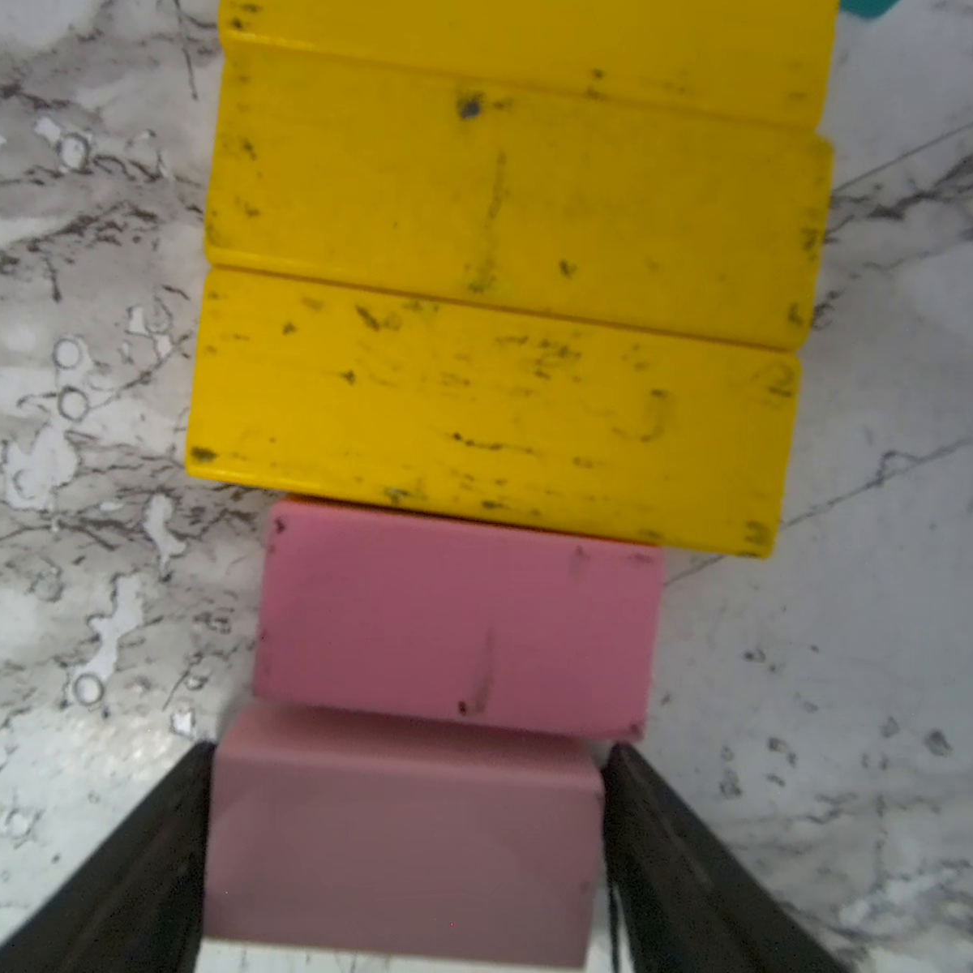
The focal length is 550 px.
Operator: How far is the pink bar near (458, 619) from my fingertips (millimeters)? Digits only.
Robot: 34
